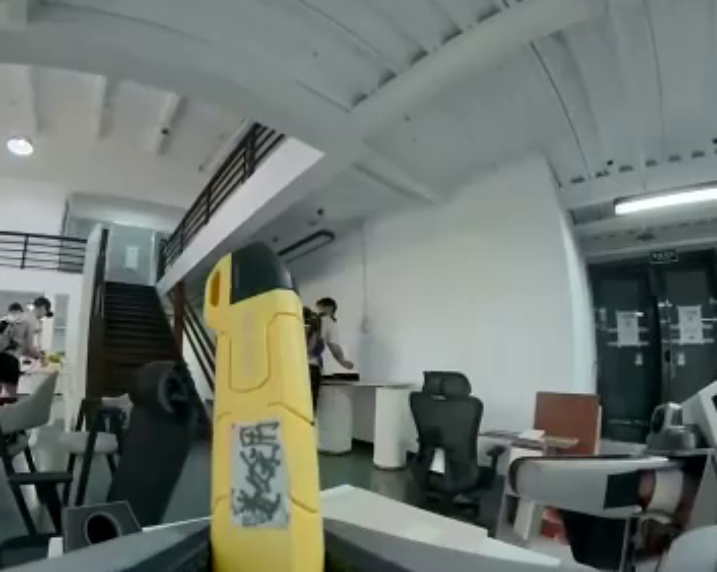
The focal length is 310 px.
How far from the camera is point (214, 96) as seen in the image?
155.6 cm

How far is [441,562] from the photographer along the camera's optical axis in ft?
0.20

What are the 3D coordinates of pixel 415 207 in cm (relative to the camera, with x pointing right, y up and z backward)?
(57.0, 77.2, -322.4)

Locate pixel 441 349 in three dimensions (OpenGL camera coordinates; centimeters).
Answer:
(74.7, -53.7, -276.4)

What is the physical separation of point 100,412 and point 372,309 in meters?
2.76

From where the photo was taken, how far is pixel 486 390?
7.997 feet

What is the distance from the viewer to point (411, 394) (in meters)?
2.16

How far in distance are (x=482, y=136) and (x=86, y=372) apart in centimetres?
379.9

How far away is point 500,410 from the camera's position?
233.0 centimetres

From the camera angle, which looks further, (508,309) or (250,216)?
(250,216)

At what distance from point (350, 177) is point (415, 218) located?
746 millimetres

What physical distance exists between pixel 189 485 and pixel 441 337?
2467 millimetres

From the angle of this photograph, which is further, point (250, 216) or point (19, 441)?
point (250, 216)

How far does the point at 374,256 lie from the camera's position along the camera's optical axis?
3.45 m

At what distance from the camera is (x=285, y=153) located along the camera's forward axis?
8.433ft

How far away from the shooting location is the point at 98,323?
2114 mm

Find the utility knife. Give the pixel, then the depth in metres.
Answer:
(267, 530), 0.060 metres

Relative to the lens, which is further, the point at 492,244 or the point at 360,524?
the point at 492,244
